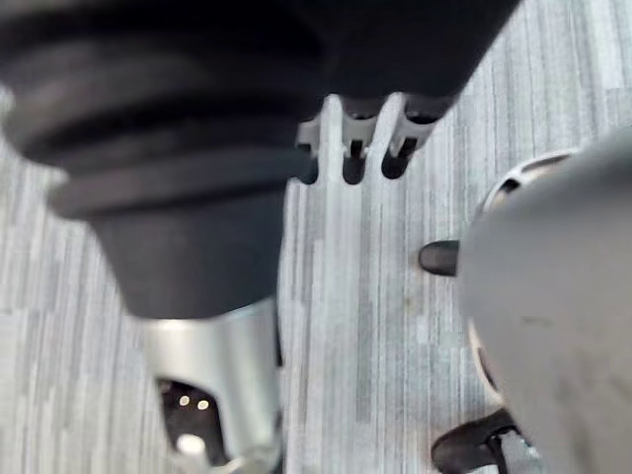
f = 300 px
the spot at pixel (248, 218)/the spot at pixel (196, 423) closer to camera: The spot at pixel (248, 218)
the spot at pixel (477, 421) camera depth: 0.505 meters
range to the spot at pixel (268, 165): 0.053 meters
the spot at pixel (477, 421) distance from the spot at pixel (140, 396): 0.712 meters
